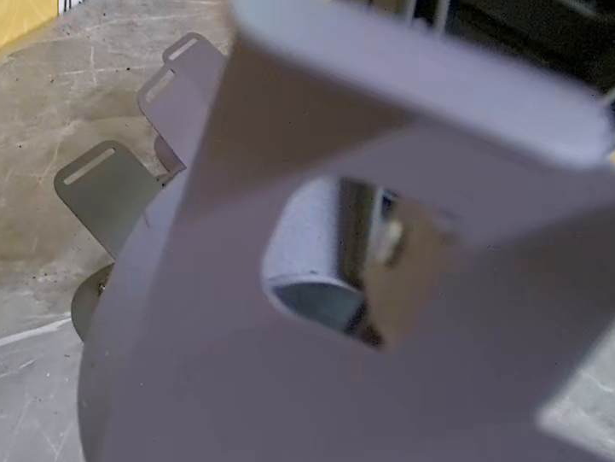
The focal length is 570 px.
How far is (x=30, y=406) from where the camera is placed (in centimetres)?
29.1

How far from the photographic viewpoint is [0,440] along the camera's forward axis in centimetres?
27.3

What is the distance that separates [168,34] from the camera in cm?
60.8

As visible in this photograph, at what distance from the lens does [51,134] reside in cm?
44.4

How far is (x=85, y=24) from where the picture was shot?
1.895ft

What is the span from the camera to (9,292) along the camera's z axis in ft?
1.089

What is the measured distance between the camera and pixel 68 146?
0.440 metres

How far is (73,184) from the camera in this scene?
29.4 cm
